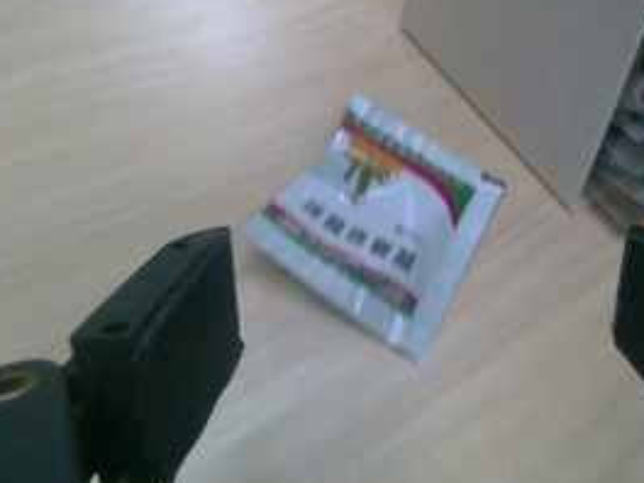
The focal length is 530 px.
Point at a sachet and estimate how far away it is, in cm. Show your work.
Location: (374, 225)
Endpoints: (308, 166), (461, 274)
Apparent size = √((461 − 308)² + (274 − 166)²) = 187 px
Real size ≈ 6.7 cm
Depth = focal length × real size ÷ apparent size = 530 × 6.7 ÷ 187 = 19.0 cm
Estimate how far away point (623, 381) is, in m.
0.175
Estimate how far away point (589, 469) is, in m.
0.158
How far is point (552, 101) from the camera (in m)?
0.197
